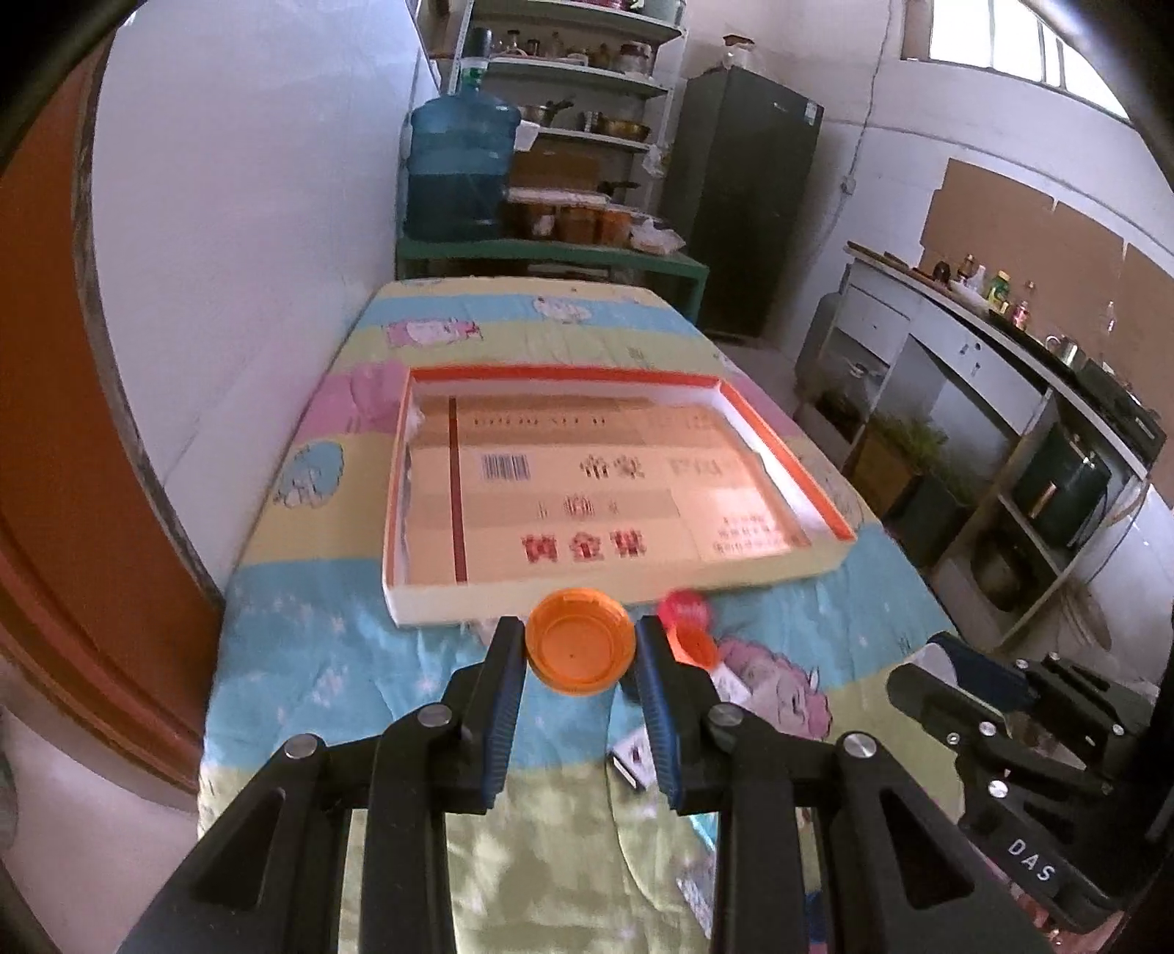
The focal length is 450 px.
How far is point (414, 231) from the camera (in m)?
0.879
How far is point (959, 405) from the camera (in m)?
1.131
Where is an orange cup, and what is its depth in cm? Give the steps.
Position in the image: (580, 637)
Opposite edges: (580, 588), (580, 696)
Span in the image = 696 - 588 = 108 px
True span ~ 3.0 cm
Depth = focal length * true span / span in the image = 450 * 3.0 / 108 = 12.5 cm
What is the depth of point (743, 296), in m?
2.100
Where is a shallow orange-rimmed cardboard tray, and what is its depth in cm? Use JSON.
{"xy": [536, 481], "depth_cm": 30.2}
